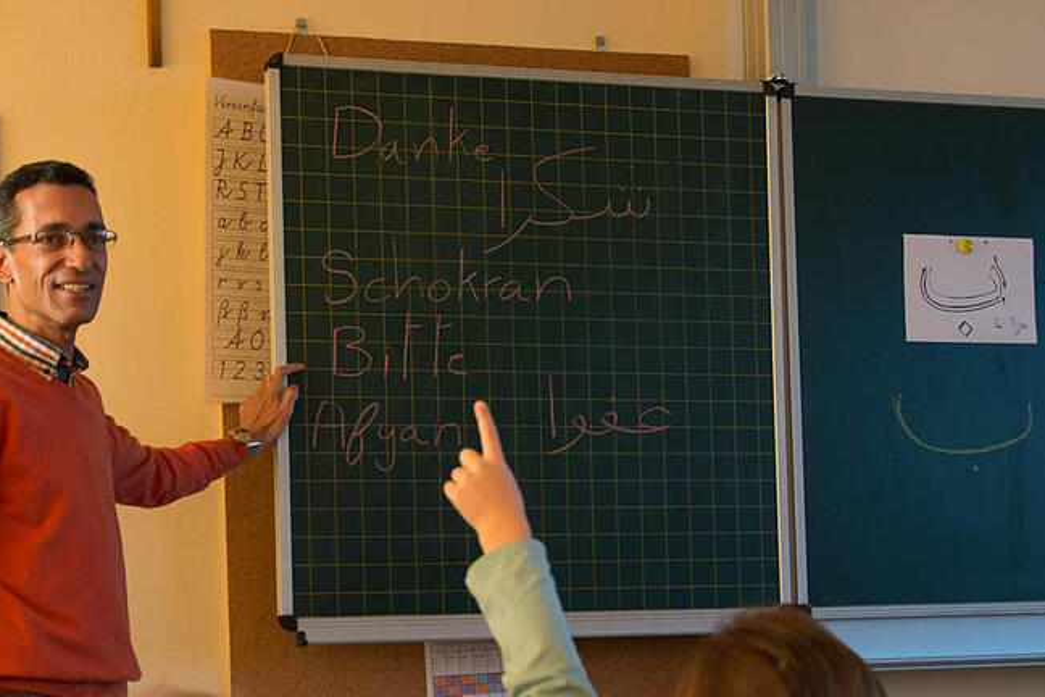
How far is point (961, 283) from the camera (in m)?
3.217
